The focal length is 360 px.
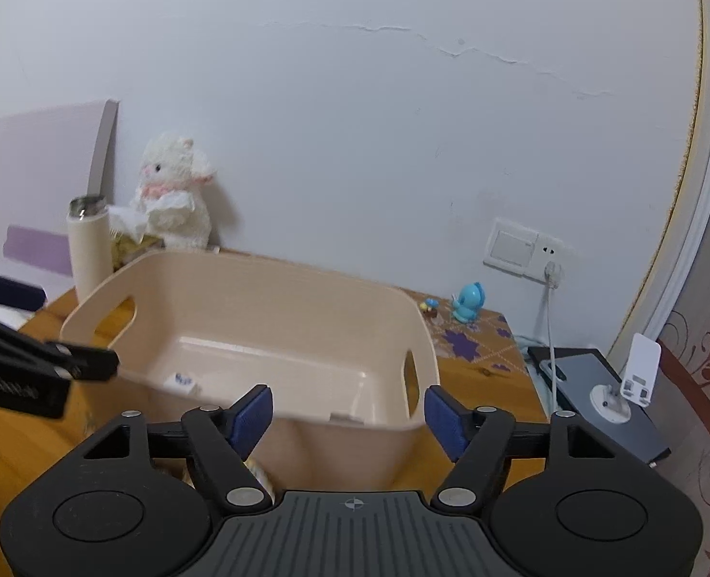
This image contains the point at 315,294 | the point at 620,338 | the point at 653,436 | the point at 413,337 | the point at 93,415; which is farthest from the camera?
the point at 620,338

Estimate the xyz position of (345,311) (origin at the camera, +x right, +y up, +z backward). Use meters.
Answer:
(-0.010, -0.025, -0.395)

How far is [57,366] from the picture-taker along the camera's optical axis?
4.26 inches

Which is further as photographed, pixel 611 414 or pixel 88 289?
pixel 611 414

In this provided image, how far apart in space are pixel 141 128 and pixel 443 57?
58.7 centimetres

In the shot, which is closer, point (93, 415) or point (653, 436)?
point (93, 415)

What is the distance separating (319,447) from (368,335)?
0.646 feet

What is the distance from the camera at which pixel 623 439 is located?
0.442 m

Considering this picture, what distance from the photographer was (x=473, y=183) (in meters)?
0.585

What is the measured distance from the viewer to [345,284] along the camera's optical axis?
0.385 meters

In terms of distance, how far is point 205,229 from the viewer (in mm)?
614

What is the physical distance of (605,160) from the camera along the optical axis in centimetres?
52.4

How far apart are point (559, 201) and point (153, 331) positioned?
2.223ft

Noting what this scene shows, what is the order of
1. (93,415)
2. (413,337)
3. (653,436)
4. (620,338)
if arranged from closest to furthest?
(93,415) < (413,337) < (653,436) < (620,338)

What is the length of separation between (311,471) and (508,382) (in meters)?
0.348

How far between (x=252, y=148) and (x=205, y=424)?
0.606 metres

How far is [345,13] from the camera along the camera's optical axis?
475 mm

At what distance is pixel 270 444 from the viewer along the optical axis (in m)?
0.213

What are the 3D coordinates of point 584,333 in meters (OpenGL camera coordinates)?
(0.515, -0.094, -0.682)

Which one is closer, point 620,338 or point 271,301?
point 271,301

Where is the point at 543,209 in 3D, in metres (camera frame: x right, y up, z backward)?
(0.346, 0.150, -0.586)

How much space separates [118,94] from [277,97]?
369 millimetres

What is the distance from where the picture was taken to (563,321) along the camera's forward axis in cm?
67.7
